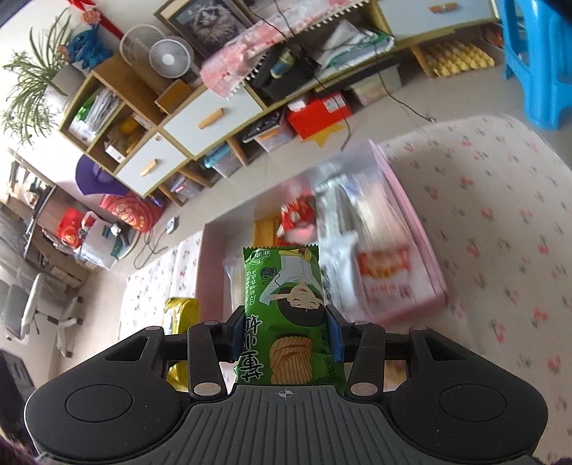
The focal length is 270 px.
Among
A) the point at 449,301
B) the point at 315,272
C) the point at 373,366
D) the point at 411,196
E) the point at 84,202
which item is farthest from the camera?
the point at 84,202

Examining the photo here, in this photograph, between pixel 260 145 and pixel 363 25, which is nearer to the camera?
pixel 363 25

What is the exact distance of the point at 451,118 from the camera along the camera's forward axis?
644 mm

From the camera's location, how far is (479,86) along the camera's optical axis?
625mm

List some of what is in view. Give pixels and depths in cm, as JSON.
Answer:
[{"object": "green biscuit packet", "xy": [286, 286], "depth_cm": 12.3}]

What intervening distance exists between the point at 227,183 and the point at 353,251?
103.2 centimetres

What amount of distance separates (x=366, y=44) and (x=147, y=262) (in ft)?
4.47

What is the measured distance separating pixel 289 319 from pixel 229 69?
90.2cm

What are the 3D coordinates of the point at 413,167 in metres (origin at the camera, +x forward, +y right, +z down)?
(0.274, 0.146, -0.091)

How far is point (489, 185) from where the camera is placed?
0.21 m

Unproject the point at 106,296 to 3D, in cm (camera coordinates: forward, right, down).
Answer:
(146.7, -120.6, 33.3)

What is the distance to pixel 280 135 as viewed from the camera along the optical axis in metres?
1.00

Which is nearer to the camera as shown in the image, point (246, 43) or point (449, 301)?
point (449, 301)

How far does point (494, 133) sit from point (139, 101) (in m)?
1.10

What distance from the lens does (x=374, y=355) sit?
0.231 ft

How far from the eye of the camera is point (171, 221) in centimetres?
125.5

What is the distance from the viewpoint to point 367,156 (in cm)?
28.9

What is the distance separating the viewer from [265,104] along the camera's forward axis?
0.86 metres
